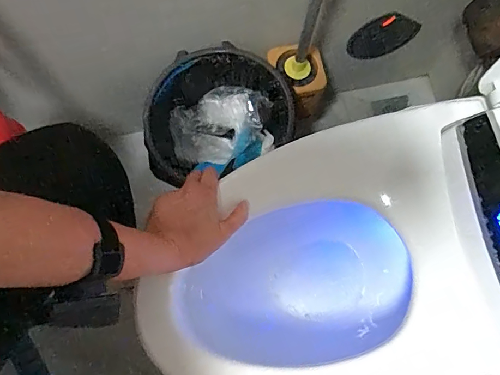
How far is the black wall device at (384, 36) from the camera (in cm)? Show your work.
Endpoints: (350, 56), (414, 20)
Actual span ≈ 14.8 cm
Span in pixels = √((414 − 350)² + (56 − 20)²) = 73 px
Focal length ≈ 410 px
Distance = focal length × actual span ÷ span in pixels = 410 × 14.8 ÷ 73 = 83.1 cm
